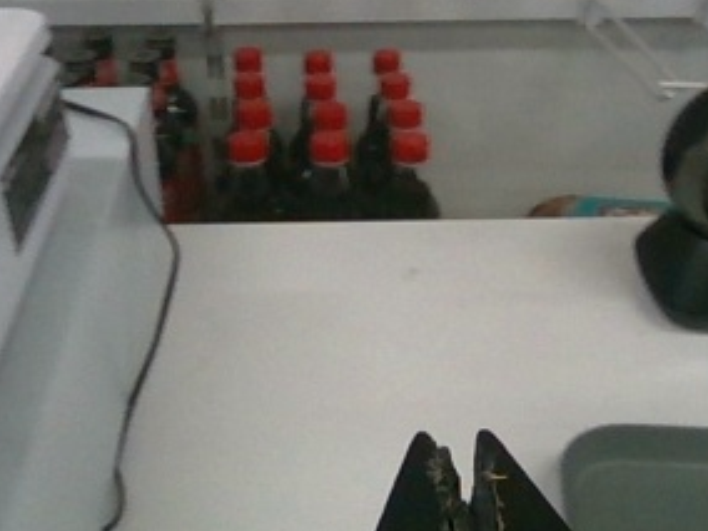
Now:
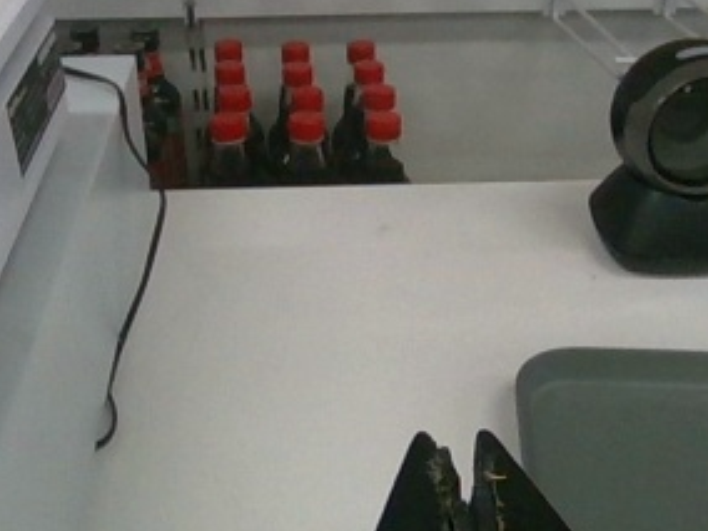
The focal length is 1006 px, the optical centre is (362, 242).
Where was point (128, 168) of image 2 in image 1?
[139, 215]
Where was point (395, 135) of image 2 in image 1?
[422, 157]
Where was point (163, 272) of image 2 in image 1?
[177, 322]
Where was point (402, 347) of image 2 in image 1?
[434, 415]
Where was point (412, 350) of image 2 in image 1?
[445, 418]
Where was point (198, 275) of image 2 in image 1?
[214, 325]
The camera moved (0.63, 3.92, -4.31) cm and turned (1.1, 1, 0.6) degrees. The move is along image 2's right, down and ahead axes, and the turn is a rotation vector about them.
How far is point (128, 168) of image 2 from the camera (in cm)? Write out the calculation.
Match in image 1: (139, 215)
Lens distortion: small
Corrected for the turn = (139, 215) rotated by (-1.1, -1, -0.6) degrees = (120, 237)
Parallax in y = 237 − 168 = 69 px
Pixels from centre = 237 − 242 = -5 px
Depth = (focal length × move down − pixels from centre × move ahead) / parallax = (1006 × 3.92 − (-5) × (-4.31)) / 69 = (3943.52 − 21.55) / 69 = 3921.97 / 69 = 56.8 cm
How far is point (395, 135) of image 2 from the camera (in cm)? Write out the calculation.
Match in image 1: (422, 157)
Lens distortion: small
Corrected for the turn = (422, 157) rotated by (-1.1, -1, -0.6) degrees = (404, 176)
Parallax in y = 176 − 135 = 41 px
Pixels from centre = 176 − 242 = -66 px
Depth = (focal length × move down − pixels from centre × move ahead) / parallax = (1006 × 3.92 − (-66) × (-4.31)) / 41 = (3943.52 − 284.46) / 41 = 3659.06 / 41 = 89.2 cm
